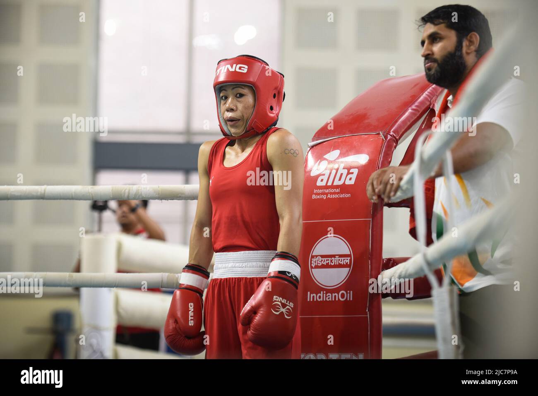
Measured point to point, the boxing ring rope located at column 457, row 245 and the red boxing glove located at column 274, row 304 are 0.6 metres apart.
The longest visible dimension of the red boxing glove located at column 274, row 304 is 0.3 metres.
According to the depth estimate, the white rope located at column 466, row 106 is 2.1 metres from the camera.
